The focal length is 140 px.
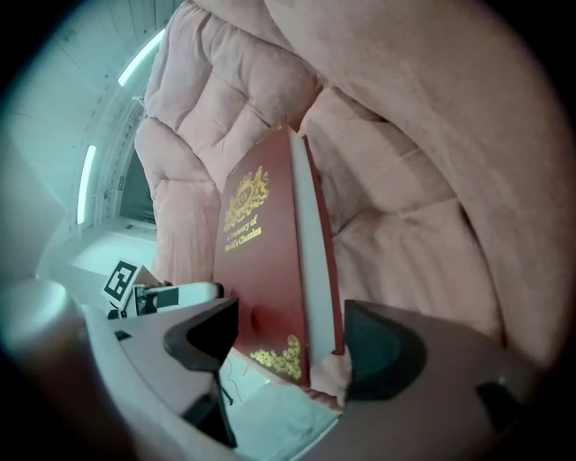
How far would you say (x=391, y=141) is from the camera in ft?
0.213

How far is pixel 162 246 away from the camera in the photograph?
0.790 feet

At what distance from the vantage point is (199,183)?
32.6 centimetres

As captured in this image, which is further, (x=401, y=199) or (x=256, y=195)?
(x=256, y=195)

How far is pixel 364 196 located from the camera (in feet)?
0.305

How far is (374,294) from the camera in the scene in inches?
2.87

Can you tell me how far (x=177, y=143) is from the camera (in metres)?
0.291

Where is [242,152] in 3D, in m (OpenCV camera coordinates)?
(-0.097, -0.172, 0.256)

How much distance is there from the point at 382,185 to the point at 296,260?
0.076 metres

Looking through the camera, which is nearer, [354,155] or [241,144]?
[354,155]

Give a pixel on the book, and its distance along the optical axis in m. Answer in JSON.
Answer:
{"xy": [265, 262], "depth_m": 0.103}

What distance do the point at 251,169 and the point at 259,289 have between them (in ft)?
0.380

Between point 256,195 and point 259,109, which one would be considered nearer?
point 256,195

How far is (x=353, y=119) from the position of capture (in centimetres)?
9.1

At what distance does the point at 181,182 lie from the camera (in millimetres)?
307

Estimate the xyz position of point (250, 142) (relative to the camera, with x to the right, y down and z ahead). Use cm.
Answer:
(-7.5, -18.2, 23.7)

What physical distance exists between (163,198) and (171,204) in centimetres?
4.5

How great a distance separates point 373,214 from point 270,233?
3.20 inches
